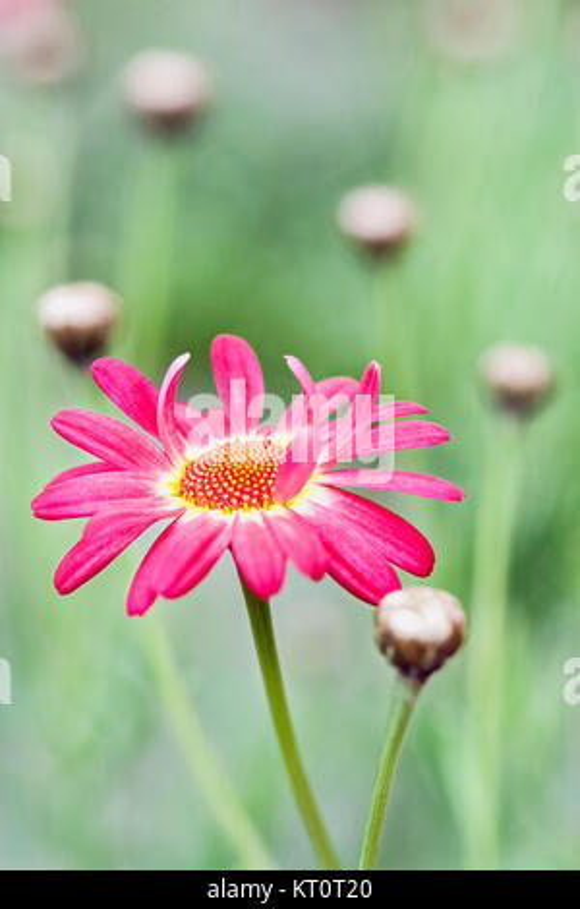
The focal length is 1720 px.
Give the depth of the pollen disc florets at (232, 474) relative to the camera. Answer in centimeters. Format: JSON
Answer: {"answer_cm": 20.8}
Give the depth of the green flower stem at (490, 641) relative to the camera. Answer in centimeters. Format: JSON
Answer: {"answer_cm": 25.8}
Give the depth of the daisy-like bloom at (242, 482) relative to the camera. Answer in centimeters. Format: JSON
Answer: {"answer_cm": 20.5}
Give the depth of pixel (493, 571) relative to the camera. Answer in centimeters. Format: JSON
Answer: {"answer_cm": 26.3}
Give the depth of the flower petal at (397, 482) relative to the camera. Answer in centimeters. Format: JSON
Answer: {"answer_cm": 19.3}
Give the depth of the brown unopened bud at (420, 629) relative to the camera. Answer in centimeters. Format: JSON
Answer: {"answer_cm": 18.6}
